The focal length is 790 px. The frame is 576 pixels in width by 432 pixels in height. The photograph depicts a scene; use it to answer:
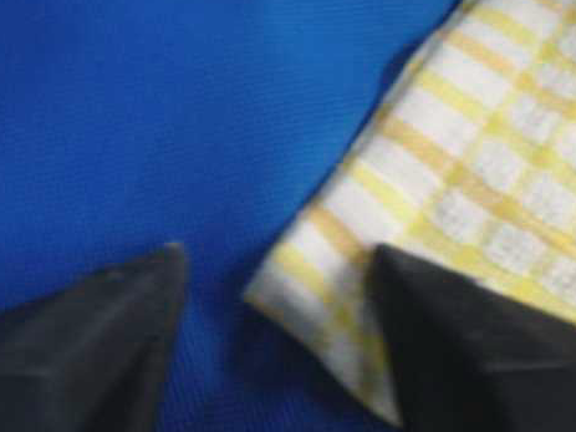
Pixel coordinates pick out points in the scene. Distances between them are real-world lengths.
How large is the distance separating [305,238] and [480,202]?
0.038m

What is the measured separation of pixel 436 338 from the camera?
115 mm

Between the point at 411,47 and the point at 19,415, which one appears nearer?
the point at 19,415

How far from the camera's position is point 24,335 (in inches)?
4.10

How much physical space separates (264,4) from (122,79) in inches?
1.45

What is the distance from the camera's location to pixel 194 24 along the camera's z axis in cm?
17.9

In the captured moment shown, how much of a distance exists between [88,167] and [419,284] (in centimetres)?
7.6

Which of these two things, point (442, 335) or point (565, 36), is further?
point (565, 36)

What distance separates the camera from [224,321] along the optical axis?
0.158 meters

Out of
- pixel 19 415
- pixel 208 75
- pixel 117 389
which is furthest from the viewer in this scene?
pixel 208 75

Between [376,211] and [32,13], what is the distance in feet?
0.294

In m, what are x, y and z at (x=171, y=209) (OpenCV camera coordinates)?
(-0.024, -0.001, 0.164)

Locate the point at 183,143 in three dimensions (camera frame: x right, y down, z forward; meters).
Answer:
(-0.022, -0.015, 0.169)

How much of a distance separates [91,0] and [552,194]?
0.363 feet

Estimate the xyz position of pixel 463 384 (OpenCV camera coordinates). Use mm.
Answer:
(23, 22, 103)

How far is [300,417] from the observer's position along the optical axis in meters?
0.151

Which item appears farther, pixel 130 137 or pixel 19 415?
pixel 130 137

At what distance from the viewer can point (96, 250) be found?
6.32 inches

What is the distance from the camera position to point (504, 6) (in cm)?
18.6

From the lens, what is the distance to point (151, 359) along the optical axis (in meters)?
0.140

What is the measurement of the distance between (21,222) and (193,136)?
4.0 cm

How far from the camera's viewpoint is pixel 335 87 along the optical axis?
176mm

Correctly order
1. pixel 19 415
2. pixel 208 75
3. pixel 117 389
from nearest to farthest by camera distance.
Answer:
pixel 19 415 < pixel 117 389 < pixel 208 75
